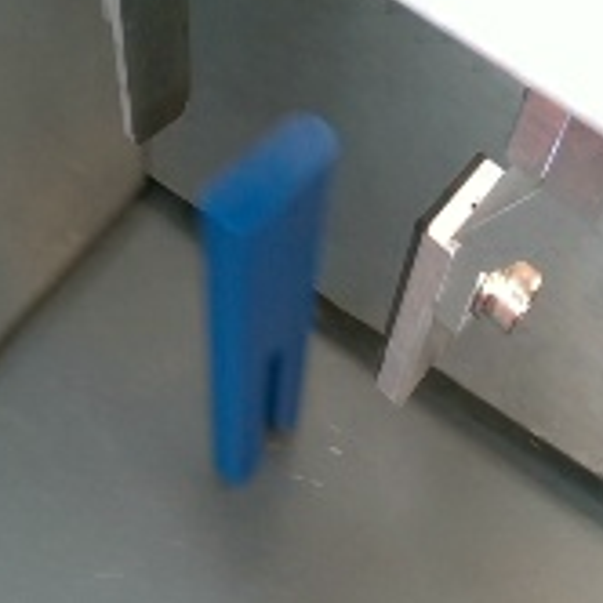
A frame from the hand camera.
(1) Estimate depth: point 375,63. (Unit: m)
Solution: Around 0.243 meters.
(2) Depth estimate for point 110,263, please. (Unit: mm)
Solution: Around 260 millimeters.
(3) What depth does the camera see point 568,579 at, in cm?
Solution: Around 20.6 centimeters.
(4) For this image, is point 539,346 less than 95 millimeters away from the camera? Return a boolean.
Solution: False
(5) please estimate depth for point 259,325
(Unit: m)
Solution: Around 0.162 meters.
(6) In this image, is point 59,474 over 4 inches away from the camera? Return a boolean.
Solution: True
